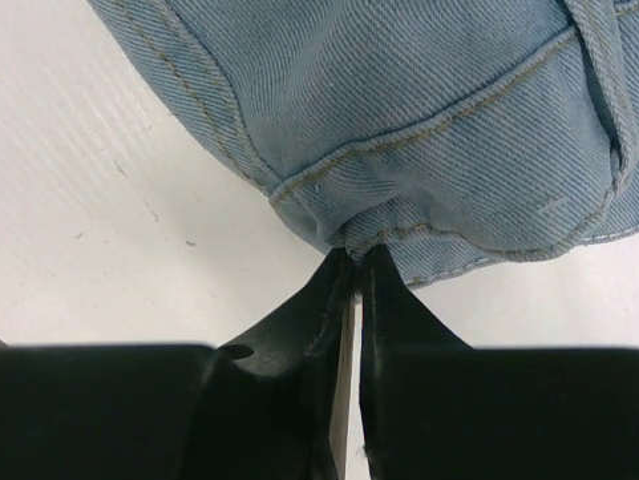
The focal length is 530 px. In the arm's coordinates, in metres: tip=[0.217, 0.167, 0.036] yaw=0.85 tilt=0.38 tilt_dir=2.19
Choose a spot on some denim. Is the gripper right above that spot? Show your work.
Denim: at (464, 64)
Going straight down, the gripper lands at: (358, 226)
Offset right in the image ≈ 0.023 m
Offset up in the image ≈ 0.056 m
Image right, in the arm's axes = (cos(yaw), sin(yaw)) = (cos(0.85), sin(0.85)) = (0.660, 0.751)
Image up, in the arm's axes = (-sin(yaw), cos(yaw)) = (-0.751, 0.660)
Move = offset right × image right + offset up × image up = 0.023 × (0.660, 0.751) + 0.056 × (-0.751, 0.660) = (-0.027, 0.054) m
Goal = tip + move = (0.217, 0.167) + (-0.027, 0.054) = (0.190, 0.221) m
Distance to move = √((-0.027)² + 0.054²) = 0.060 m
Lined up (within 0.02 m)? 0.060 ≥ 0.02, so no
